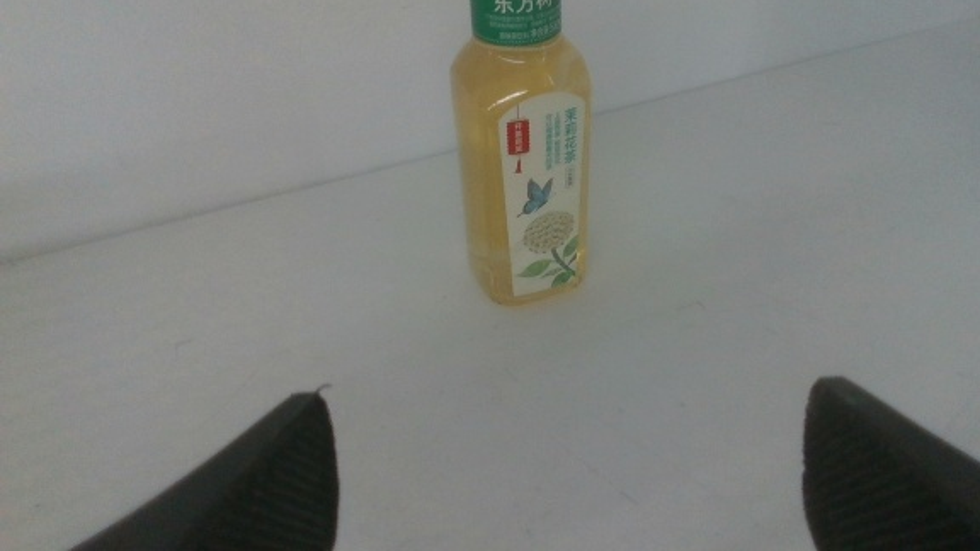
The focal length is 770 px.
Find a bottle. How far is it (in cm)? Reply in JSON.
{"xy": [519, 75], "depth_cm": 34.8}
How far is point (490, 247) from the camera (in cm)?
40.1
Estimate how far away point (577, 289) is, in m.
0.445
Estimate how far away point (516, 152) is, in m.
0.362
